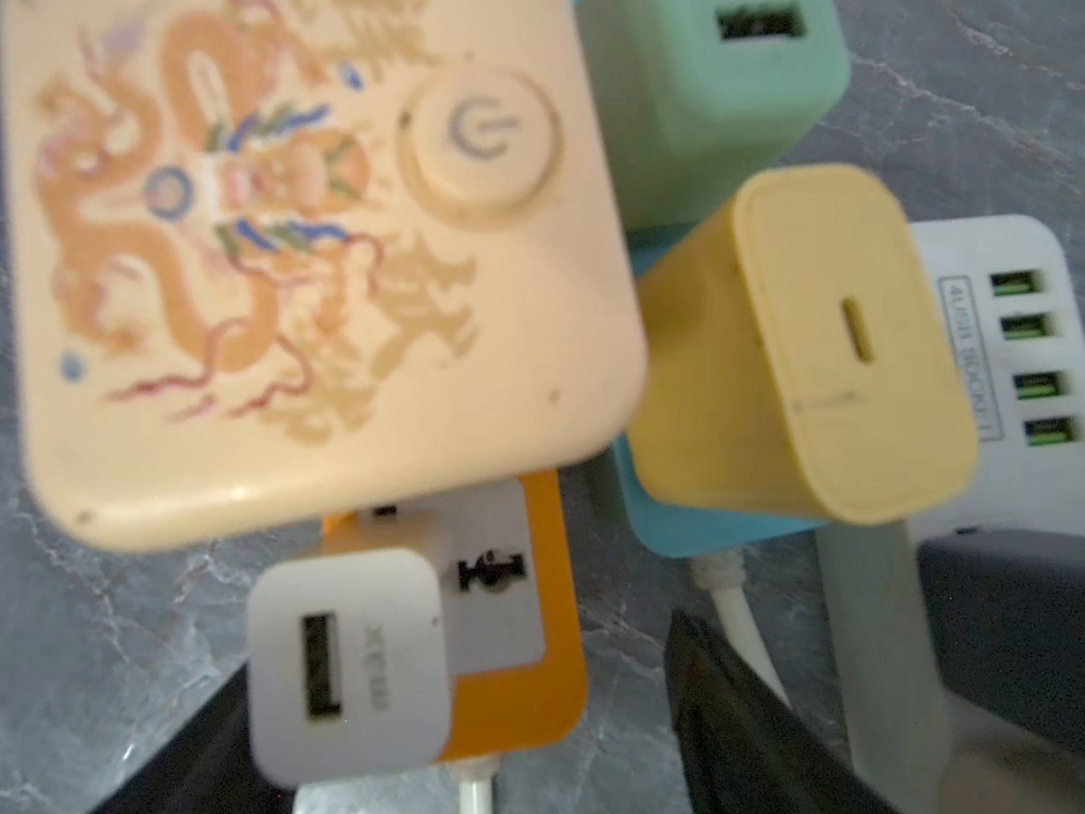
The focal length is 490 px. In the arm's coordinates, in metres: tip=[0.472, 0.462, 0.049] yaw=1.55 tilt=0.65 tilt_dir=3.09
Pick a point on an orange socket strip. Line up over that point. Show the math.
Orange socket strip: pixel (543, 688)
Where the gripper would land: (490, 655)
Error right in the picture ≈ 0.010 m
Error up in the picture ≈ -0.004 m
Picture right, in the arm's axes = (cos(yaw), sin(yaw)) = (cos(1.55), sin(1.55)) = (0.021, 1.000)
Picture up, in the arm's axes = (-sin(yaw), cos(yaw)) = (-1.000, 0.021)
Move = error right × picture right + error up × picture up = 0.010 × (0.021, 1.000) + (-0.004) × (-1.000, 0.021) = (0.004, 0.010) m
Goal = tip + move = (0.472, 0.462) + (0.004, 0.010) = (0.476, 0.472) m
Length of the move = √(0.004² + 0.010²) = 0.011 m
Lined up before the move (within 0.02 m)? 0.011 < 0.02, so yes
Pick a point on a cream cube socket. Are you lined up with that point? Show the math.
Cream cube socket: pixel (309, 249)
Where the gripper would land: (490, 655)
Error right in the picture ≈ -0.019 m
Error up in the picture ≈ 0.052 m
Picture right, in the arm's axes = (cos(yaw), sin(yaw)) = (cos(1.55), sin(1.55)) = (0.021, 1.000)
Picture up, in the arm's axes = (-sin(yaw), cos(yaw)) = (-1.000, 0.021)
Move = error right × picture right + error up × picture up = -0.019 × (0.021, 1.000) + 0.052 × (-1.000, 0.021) = (-0.052, -0.018) m
Goal = tip + move = (0.472, 0.462) + (-0.052, -0.018) = (0.420, 0.444) m
Length of the move = √((-0.052)² + (-0.018)²) = 0.055 m
Lined up (within 0.02 m)? 0.055 ≥ 0.02, so no
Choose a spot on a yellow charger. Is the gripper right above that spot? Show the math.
Yellow charger: pixel (802, 355)
Where the gripper would land: (490, 655)
Error right in the picture ≈ 0.037 m
Error up in the picture ≈ 0.046 m
Picture right, in the arm's axes = (cos(yaw), sin(yaw)) = (cos(1.55), sin(1.55)) = (0.021, 1.000)
Picture up, in the arm's axes = (-sin(yaw), cos(yaw)) = (-1.000, 0.021)
Move = error right × picture right + error up × picture up = 0.037 × (0.021, 1.000) + 0.046 × (-1.000, 0.021) = (-0.045, 0.038) m
Goal = tip + move = (0.472, 0.462) + (-0.045, 0.038) = (0.427, 0.500) m
Length of the move = √((-0.045)² + 0.038²) = 0.059 m
Lined up (within 0.02 m)? 0.059 ≥ 0.02, so no
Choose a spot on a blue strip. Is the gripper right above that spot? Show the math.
Blue strip: pixel (667, 523)
Where the gripper would land: (490, 655)
Error right in the picture ≈ 0.037 m
Error up in the picture ≈ 0.024 m
Picture right, in the arm's axes = (cos(yaw), sin(yaw)) = (cos(1.55), sin(1.55)) = (0.021, 1.000)
Picture up, in the arm's axes = (-sin(yaw), cos(yaw)) = (-1.000, 0.021)
Move = error right × picture right + error up × picture up = 0.037 × (0.021, 1.000) + 0.024 × (-1.000, 0.021) = (-0.023, 0.038) m
Goal = tip + move = (0.472, 0.462) + (-0.023, 0.038) = (0.449, 0.500) m
Length of the move = √((-0.023)² + 0.038²) = 0.044 m
Lined up (within 0.02 m)? 0.044 ≥ 0.02, so no
